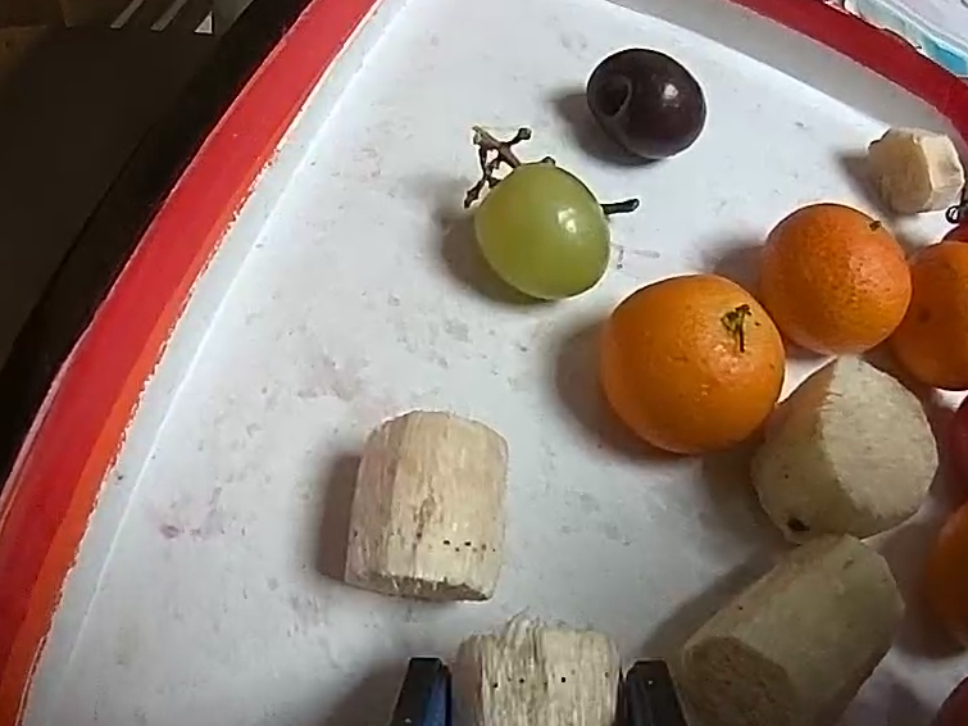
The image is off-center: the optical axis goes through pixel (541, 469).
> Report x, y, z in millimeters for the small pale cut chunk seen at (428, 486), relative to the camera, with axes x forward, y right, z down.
(116, -16, 1)
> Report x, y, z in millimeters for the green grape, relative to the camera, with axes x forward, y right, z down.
(143, 1, -46)
